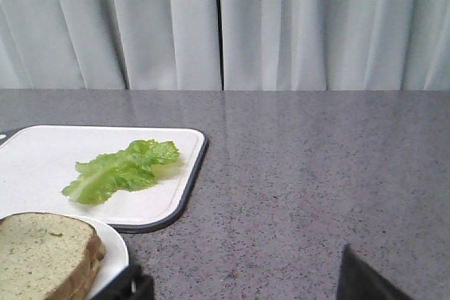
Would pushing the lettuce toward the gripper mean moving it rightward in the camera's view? yes
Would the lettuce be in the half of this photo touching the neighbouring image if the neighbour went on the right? no
